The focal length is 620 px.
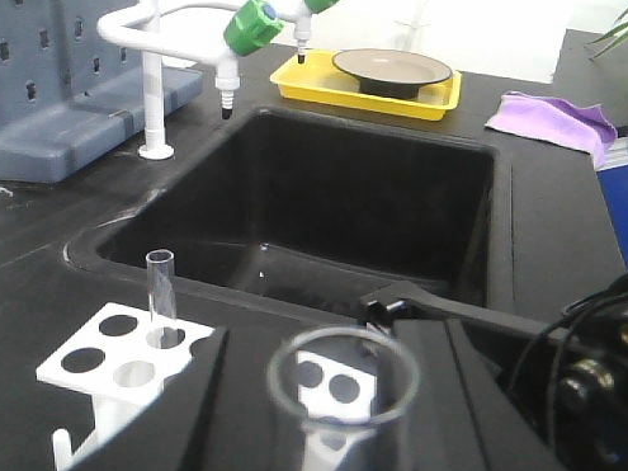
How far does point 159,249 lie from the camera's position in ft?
2.497

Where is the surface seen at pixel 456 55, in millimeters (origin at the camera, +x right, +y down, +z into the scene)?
(300, -382, 1305)

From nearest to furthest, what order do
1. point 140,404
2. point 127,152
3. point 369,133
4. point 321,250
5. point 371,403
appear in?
1. point 371,403
2. point 140,404
3. point 127,152
4. point 369,133
5. point 321,250

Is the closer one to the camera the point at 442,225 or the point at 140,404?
the point at 140,404

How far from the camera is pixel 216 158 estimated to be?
0.884m

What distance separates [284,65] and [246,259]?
1.409 ft

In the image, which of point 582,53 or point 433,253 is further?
point 582,53

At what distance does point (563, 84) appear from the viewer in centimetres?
127.1

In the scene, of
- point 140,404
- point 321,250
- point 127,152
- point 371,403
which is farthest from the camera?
point 321,250

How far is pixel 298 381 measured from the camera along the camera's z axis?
0.354 feet

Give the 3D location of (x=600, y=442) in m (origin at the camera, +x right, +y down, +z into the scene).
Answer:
(0.084, 0.061, 0.184)

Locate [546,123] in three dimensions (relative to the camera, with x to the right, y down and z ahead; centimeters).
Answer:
(39.3, -18.9, 104.4)

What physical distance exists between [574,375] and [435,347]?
3.46 inches

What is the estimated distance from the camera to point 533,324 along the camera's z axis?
210 millimetres

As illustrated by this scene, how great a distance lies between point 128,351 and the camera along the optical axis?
1.221 ft

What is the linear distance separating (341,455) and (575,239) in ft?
2.312

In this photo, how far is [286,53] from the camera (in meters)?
1.316

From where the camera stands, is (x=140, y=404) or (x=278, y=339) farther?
(x=140, y=404)

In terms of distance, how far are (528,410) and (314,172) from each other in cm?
84.9

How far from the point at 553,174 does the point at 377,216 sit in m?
0.287

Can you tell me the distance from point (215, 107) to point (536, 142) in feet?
1.694

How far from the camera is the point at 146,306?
56.0 cm

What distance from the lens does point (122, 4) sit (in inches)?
35.55
